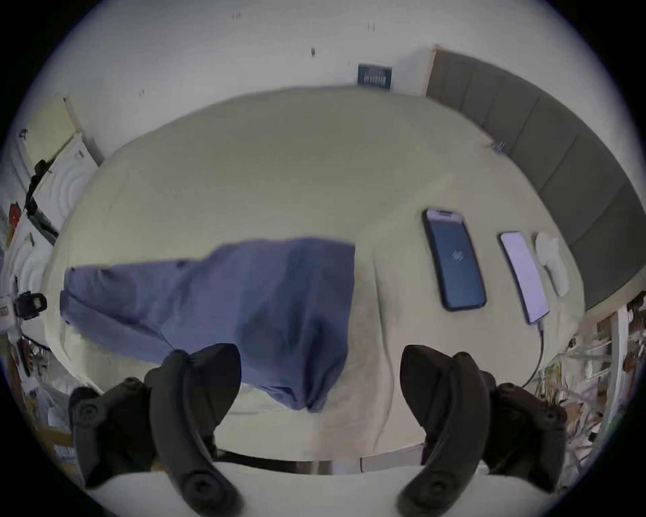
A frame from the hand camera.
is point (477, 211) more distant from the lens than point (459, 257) yes
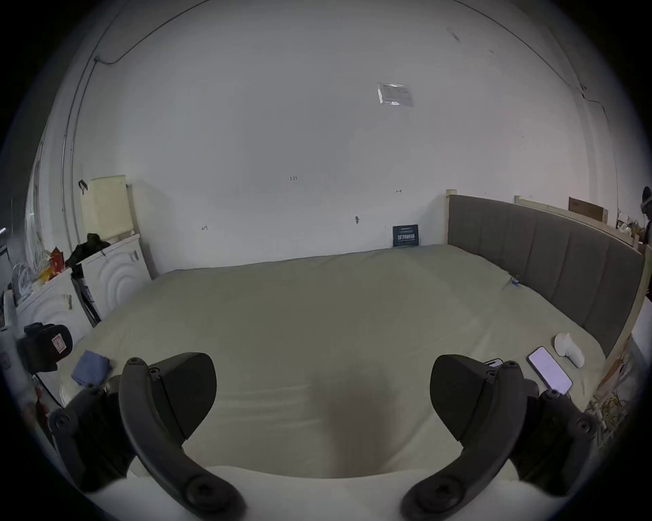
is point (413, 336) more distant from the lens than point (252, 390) yes
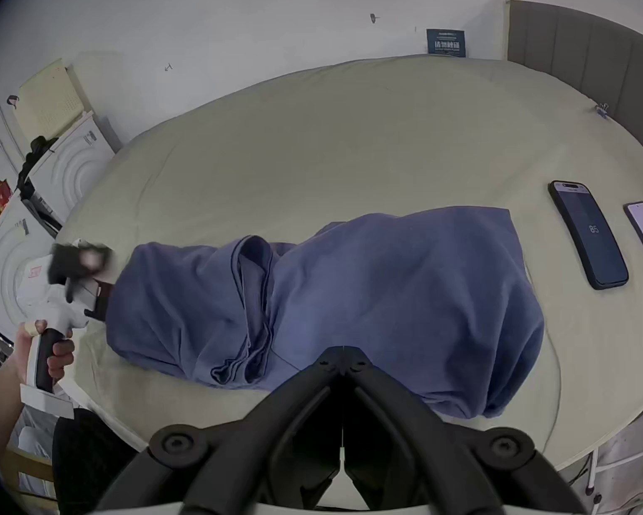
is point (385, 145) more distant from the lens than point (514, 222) yes
